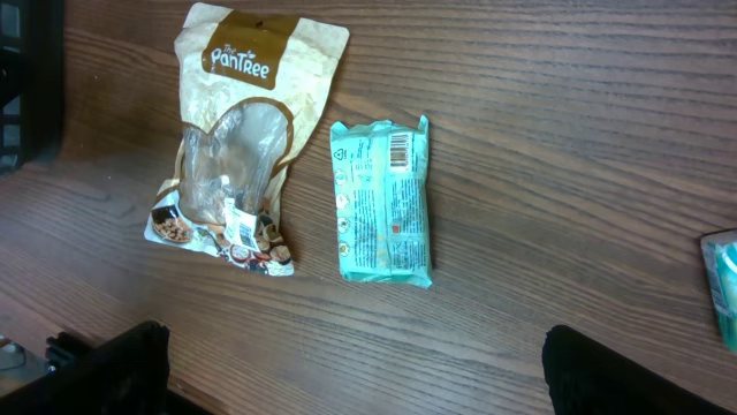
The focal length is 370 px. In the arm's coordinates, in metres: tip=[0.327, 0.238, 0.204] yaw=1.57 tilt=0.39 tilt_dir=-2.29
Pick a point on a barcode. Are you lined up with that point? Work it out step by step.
Barcode: at (400, 138)
Going straight down, the gripper lands at: (445, 205)
Error right in the image ≈ -0.033 m
Error up in the image ≈ 0.051 m
Image right, in the arm's axes = (cos(yaw), sin(yaw)) = (cos(1.57), sin(1.57)) = (0.001, 1.000)
Image up, in the arm's axes = (-sin(yaw), cos(yaw)) = (-1.000, 0.001)
Move = error right · image right + error up · image up = -0.033 · (0.001, 1.000) + 0.051 · (-1.000, 0.001) = (-0.051, -0.033) m
New position = tip + move = (0.327, 0.238) + (-0.051, -0.033) = (0.276, 0.205) m
Length of the move = √((-0.051)² + (-0.033)²) = 0.061 m
Lined up (within 0.02 m)? 0.061 ≥ 0.02, so no
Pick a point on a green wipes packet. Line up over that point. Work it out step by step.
Green wipes packet: at (380, 150)
Going straight down, the gripper lands at: (445, 205)
Error right in the image ≈ -0.047 m
Error up in the image ≈ 0.042 m
Image right, in the arm's axes = (cos(yaw), sin(yaw)) = (cos(1.57), sin(1.57)) = (0.001, 1.000)
Image up, in the arm's axes = (-sin(yaw), cos(yaw)) = (-1.000, 0.001)
Move = error right · image right + error up · image up = -0.047 · (0.001, 1.000) + 0.042 · (-1.000, 0.001) = (-0.042, -0.047) m
New position = tip + move = (0.327, 0.238) + (-0.042, -0.047) = (0.285, 0.191) m
Length of the move = √((-0.042)² + (-0.047)²) = 0.063 m
Lined up already (within 0.02 m)? 0.063 ≥ 0.02, so no
